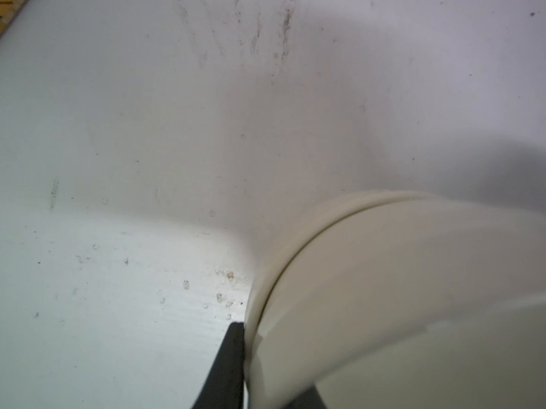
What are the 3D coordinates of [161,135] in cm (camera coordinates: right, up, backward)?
(-6.3, 3.6, -12.5)

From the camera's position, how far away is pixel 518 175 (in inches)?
6.29

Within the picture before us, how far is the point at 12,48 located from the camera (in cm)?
10.9

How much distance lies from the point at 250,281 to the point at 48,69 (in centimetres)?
15.4

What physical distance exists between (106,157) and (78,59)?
0.159ft

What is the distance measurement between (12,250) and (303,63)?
0.630ft

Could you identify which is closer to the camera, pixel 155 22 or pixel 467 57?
pixel 155 22

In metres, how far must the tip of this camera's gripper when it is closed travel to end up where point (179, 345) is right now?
0.08

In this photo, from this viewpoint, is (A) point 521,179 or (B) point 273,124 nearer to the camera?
(B) point 273,124

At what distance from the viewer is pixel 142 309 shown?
0.14m

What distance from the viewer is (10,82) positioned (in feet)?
0.36

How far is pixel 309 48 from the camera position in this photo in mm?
130

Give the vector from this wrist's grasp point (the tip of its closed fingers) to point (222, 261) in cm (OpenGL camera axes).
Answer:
(-2.6, 1.7, -4.4)

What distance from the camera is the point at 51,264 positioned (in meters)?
0.12

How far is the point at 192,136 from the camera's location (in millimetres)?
127

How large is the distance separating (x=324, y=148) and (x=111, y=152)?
0.12 metres

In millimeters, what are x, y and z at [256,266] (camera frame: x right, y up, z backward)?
(-11, -36, -143)

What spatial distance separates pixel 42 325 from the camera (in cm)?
12.9

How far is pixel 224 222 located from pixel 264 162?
4.1 cm

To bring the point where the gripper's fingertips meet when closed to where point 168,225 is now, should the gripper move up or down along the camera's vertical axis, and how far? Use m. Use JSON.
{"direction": "up", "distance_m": 0.038}

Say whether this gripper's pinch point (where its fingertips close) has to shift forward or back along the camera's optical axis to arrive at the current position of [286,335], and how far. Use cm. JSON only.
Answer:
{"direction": "back", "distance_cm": 1.7}

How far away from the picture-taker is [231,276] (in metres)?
0.14

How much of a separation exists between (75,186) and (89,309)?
69mm

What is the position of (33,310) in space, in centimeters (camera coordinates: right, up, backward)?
(-14.1, -5.8, -12.7)
